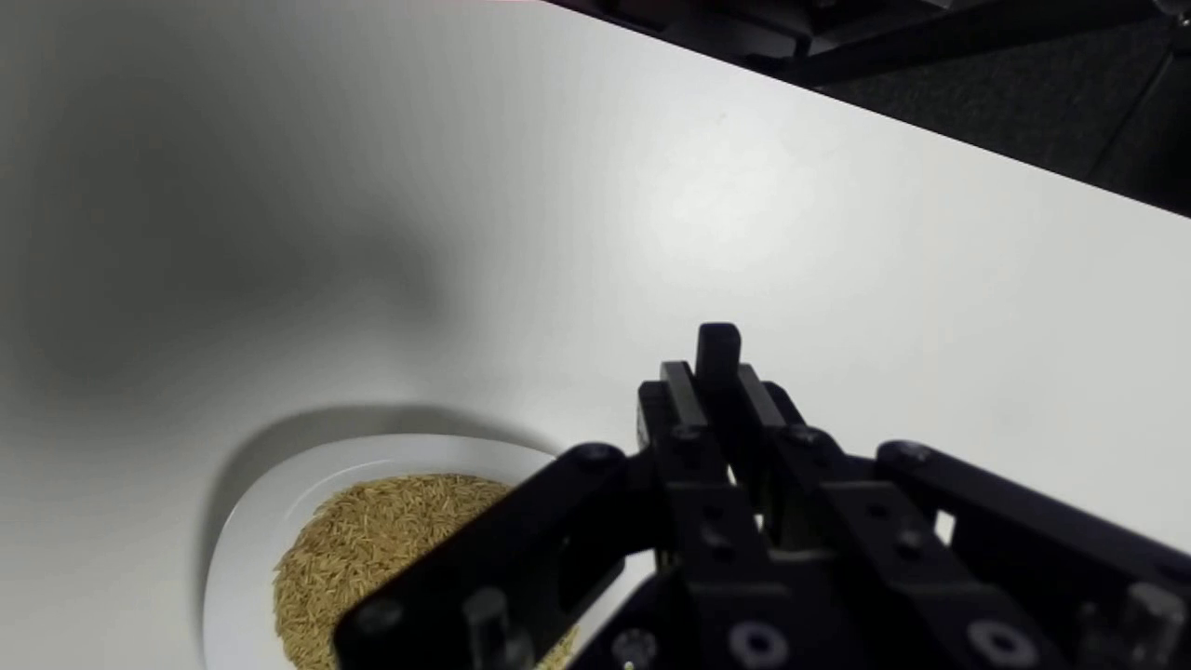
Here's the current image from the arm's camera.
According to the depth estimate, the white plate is 0.31 meters from the camera.
